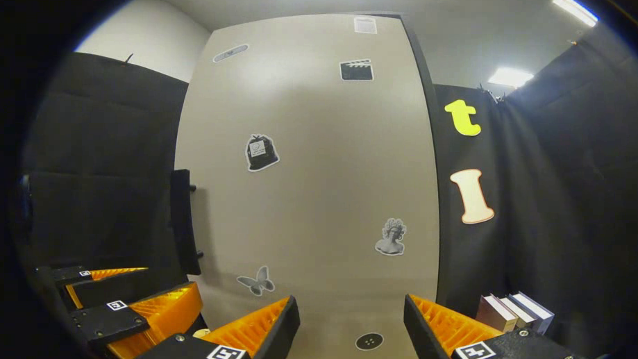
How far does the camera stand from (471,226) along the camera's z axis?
2.717ft

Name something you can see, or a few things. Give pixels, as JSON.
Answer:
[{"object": "handle", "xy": [183, 223]}]

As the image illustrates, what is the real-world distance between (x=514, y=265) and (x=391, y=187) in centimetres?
102.2

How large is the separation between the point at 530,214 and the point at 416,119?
95.8 centimetres

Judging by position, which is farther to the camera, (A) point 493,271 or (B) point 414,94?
(A) point 493,271

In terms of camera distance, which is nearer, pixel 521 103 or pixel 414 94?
pixel 414 94

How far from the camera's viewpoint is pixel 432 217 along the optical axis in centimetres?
25.9

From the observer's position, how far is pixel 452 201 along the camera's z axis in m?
0.900

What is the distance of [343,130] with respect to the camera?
273 millimetres

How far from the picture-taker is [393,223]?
258 millimetres

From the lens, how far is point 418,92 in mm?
285

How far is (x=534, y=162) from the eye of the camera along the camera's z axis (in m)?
0.700

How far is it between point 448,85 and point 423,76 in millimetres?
1303

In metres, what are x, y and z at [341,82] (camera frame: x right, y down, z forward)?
(0.026, -0.153, 0.282)

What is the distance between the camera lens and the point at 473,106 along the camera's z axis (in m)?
1.109

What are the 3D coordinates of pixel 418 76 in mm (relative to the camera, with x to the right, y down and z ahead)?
(149, -191, 290)

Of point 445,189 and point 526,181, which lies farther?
point 526,181

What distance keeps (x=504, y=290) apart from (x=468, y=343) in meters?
1.149
